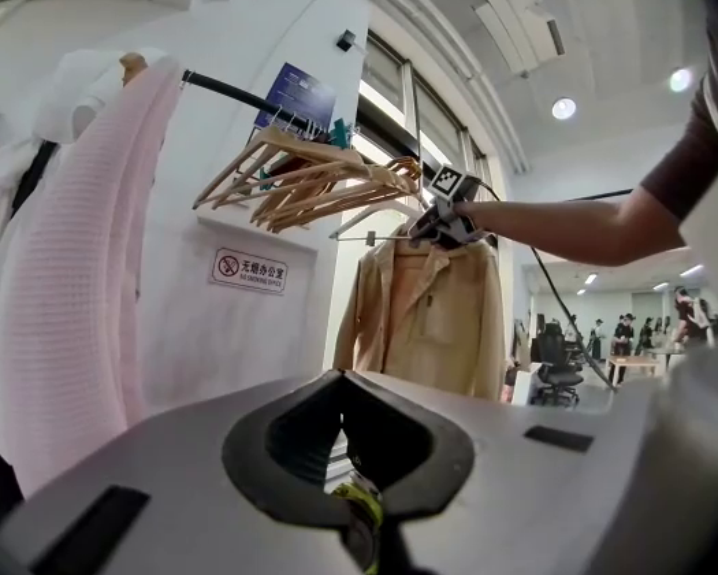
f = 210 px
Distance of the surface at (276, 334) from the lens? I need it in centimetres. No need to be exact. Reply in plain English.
The camera sees the surface at (276, 334) at a depth of 69 cm.
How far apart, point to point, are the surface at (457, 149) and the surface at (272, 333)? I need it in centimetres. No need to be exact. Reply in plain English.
A straight line from the surface at (457, 149) to the surface at (272, 333) would be 395 cm long.
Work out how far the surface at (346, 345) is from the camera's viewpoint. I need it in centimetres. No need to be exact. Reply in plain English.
Looking through the camera, the surface at (346, 345) is about 75 cm away.
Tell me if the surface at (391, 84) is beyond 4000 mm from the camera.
no
